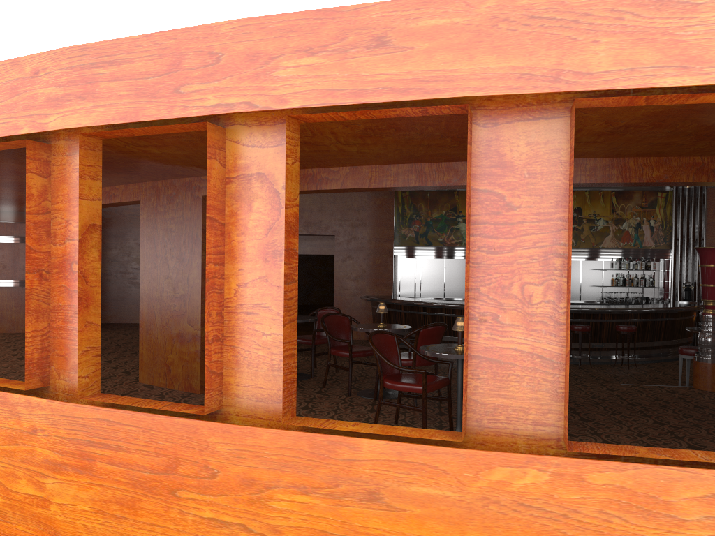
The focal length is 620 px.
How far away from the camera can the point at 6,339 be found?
34.6 feet

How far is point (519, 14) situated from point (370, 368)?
614 cm

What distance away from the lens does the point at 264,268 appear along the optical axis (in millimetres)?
3098

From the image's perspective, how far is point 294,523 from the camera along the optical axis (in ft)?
9.27

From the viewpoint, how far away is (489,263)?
9.05 ft

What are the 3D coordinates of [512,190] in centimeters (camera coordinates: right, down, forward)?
(68, -38, 273)

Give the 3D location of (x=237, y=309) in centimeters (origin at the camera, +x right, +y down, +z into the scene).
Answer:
(-61, 17, 316)

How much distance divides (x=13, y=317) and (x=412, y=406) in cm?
961

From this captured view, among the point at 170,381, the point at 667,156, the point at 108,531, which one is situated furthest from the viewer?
the point at 170,381

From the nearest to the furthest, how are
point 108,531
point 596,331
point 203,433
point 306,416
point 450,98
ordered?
point 450,98
point 203,433
point 108,531
point 306,416
point 596,331

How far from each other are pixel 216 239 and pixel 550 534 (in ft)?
6.63

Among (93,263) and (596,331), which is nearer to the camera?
(93,263)

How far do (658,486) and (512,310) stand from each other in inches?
35.0

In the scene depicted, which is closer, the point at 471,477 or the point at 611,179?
the point at 471,477

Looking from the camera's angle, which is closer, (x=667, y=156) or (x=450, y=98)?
(x=450, y=98)

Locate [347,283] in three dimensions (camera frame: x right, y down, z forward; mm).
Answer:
(-238, 151, 14559)

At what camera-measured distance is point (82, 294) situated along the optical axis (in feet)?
11.1

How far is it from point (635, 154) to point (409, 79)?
2.90 m

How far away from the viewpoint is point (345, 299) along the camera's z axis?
14.6 meters

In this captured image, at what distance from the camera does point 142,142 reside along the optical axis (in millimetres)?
4608

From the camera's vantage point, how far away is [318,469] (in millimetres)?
2785

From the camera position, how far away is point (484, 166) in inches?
109

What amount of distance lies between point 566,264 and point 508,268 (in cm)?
24
